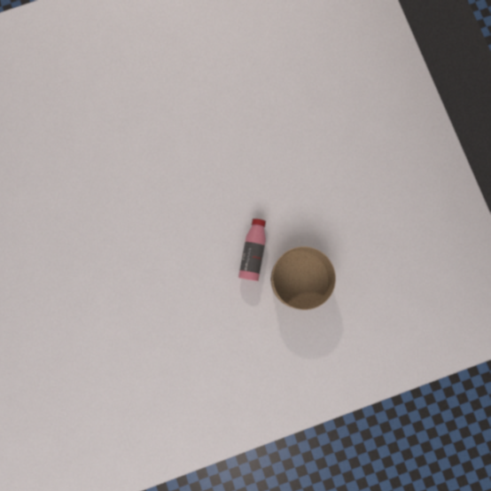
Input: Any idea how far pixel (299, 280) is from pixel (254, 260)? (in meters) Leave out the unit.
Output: 0.11
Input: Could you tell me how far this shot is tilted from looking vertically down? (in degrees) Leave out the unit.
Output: 7
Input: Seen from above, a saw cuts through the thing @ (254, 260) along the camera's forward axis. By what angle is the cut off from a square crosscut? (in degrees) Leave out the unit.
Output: 79
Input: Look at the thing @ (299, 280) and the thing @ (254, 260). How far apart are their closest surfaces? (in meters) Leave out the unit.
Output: 0.02
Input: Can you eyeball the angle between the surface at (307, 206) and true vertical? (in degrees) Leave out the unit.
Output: 90
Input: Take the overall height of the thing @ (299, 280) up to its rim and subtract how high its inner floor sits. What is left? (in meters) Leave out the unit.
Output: 0.07
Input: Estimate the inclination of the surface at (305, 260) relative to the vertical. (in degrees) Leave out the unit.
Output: 90
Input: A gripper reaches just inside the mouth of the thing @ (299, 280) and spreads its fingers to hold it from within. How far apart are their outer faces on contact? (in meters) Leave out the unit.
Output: 0.12
